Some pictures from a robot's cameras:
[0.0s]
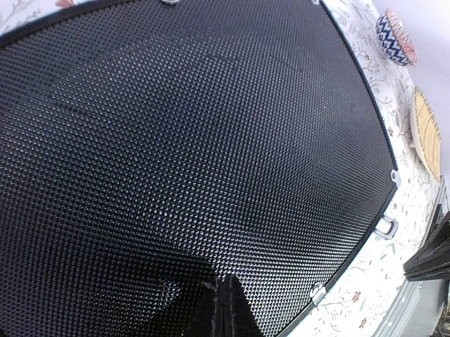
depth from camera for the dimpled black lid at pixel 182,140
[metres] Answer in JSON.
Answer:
{"result_m": 0.098}
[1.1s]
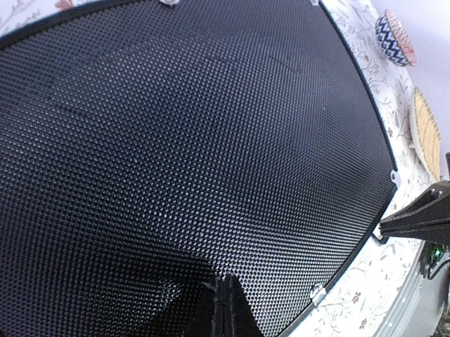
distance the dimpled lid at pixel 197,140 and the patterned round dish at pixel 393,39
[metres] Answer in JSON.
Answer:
{"result_m": 0.391}
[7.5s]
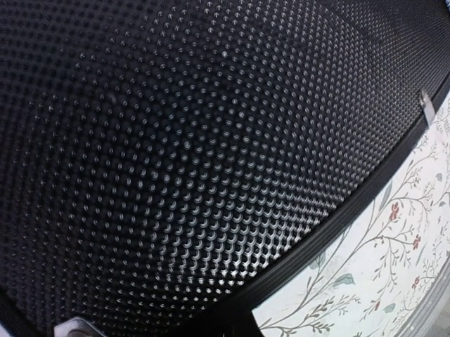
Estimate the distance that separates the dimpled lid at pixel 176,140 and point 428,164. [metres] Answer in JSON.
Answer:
{"result_m": 0.261}
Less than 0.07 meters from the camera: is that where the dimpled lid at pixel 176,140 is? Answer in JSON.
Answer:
{"result": true}
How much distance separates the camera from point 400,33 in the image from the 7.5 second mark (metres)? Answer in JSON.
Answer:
{"result_m": 0.067}
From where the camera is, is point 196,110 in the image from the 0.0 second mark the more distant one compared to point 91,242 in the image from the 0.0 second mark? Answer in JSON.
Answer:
{"result": true}
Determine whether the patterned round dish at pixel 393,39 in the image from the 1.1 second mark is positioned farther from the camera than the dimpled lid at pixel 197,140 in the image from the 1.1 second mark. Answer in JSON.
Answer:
{"result": true}
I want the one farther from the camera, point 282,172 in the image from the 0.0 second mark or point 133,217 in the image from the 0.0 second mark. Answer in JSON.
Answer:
{"result": "point 282,172 in the image from the 0.0 second mark"}
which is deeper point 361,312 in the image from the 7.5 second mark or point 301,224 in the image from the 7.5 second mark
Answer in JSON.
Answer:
{"result": "point 361,312 in the image from the 7.5 second mark"}
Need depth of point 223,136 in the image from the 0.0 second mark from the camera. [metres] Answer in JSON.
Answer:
{"result_m": 0.106}
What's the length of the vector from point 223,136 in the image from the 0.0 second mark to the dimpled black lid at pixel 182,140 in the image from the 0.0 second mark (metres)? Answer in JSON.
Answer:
{"result_m": 0.019}
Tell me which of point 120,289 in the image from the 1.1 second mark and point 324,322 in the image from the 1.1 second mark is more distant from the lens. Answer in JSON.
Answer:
{"result": "point 324,322 in the image from the 1.1 second mark"}
